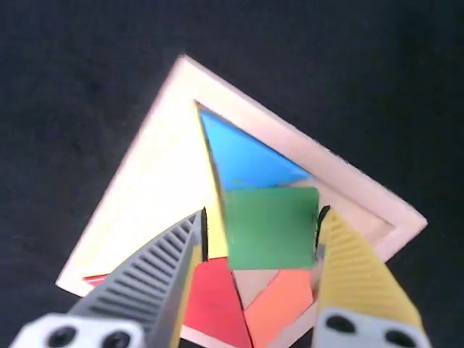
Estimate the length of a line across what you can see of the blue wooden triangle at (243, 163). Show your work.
Actual size ≈ 2.5 cm
Endpoints: (227, 191), (258, 140)
Size in the image = sqrt((258 - 227)^2 + (191 - 140)^2) = 60 px
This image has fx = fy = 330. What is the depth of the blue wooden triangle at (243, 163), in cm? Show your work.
Distance from the camera = focal length * actual size / size in the image = 330 * 2.5 / 60 = 13.8 cm
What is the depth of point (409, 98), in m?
0.119
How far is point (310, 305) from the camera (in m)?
0.163
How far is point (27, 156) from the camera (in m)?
0.135
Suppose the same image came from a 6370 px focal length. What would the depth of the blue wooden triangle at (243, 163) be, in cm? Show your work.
Distance from the camera = focal length * actual size / size in the image = 6370 * 2.5 / 60 = 265.4 cm
